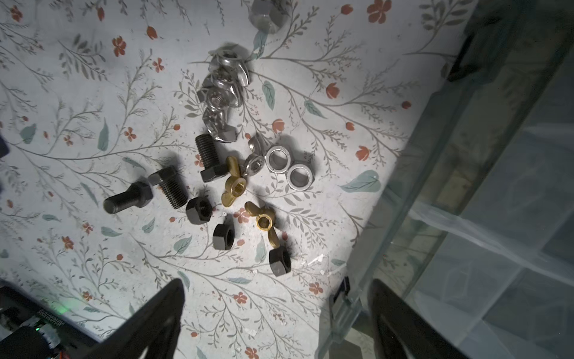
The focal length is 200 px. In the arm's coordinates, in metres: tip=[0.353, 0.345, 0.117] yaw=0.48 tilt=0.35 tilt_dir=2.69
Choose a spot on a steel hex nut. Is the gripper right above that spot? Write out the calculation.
Steel hex nut: at (198, 210)
Spot straight below the gripper: (298, 209)
Error right in the image ≈ -0.095 m
Error up in the image ≈ 0.000 m
Image right, in the arm's axes = (cos(yaw), sin(yaw)) = (cos(0.48), sin(0.48)) = (0.887, 0.462)
Image up, in the arm's axes = (-sin(yaw), cos(yaw)) = (-0.462, 0.887)
Move = error right · image right + error up · image up = -0.095 · (0.887, 0.462) + 0.000 · (-0.462, 0.887) = (-0.084, -0.044) m
Goal = tip + move = (0.353, 0.345) + (-0.084, -0.044) = (0.269, 0.301) m
Length of the move = √((-0.084)² + (-0.044)²) = 0.095 m
Lined up (within 0.02 m)? 0.095 ≥ 0.02, so no
